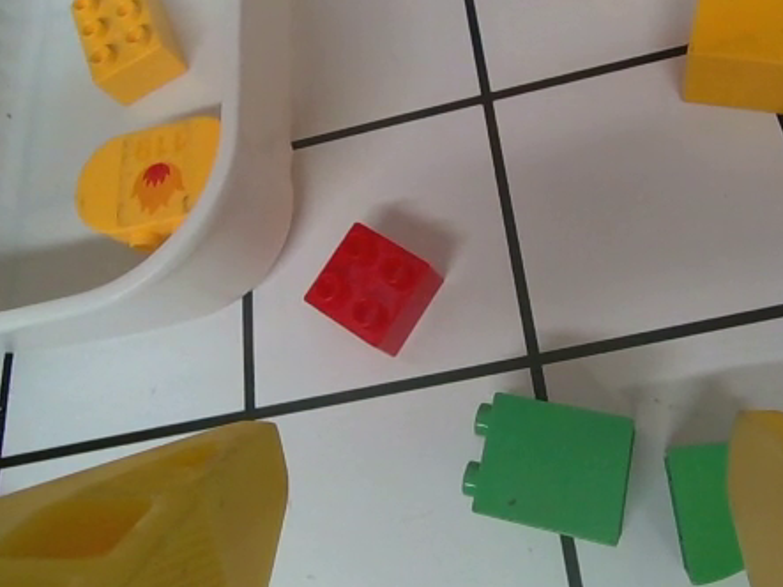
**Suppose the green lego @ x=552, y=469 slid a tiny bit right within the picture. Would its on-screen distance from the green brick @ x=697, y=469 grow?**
no

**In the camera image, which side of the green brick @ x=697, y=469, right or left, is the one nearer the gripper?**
left

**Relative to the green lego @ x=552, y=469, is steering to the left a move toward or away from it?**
away from

